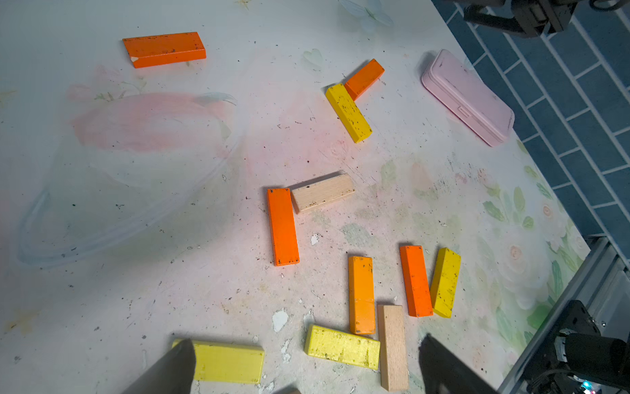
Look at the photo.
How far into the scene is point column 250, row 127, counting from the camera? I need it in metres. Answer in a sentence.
The depth of point column 250, row 127 is 0.312 m.
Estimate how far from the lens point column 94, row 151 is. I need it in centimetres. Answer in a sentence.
Along the camera's viewing axis, point column 94, row 151 is 24.5 cm out.
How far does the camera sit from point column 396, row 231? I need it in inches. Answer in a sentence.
The distance between the lens and point column 396, row 231 is 13.4 in.
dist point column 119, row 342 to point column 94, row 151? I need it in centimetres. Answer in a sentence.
Between point column 119, row 342 and point column 94, row 151, the distance is 18.9 cm.
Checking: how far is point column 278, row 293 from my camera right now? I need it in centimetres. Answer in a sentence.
Point column 278, row 293 lies at roughly 26.2 cm from the camera.
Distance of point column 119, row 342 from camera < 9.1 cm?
No
